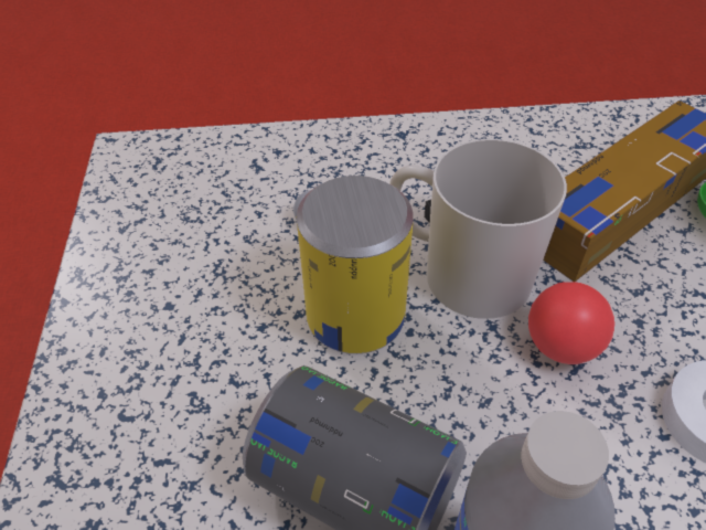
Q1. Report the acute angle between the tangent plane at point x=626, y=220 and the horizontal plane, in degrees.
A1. 89 deg.

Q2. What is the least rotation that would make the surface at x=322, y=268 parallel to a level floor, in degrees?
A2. 90 deg.

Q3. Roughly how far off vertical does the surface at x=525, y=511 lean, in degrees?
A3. 29 deg.

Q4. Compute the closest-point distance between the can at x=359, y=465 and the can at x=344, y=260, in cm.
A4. 4 centimeters.

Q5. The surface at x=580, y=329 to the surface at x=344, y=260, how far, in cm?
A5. 16 centimeters.

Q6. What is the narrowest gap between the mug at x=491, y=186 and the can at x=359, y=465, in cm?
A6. 12 centimeters.

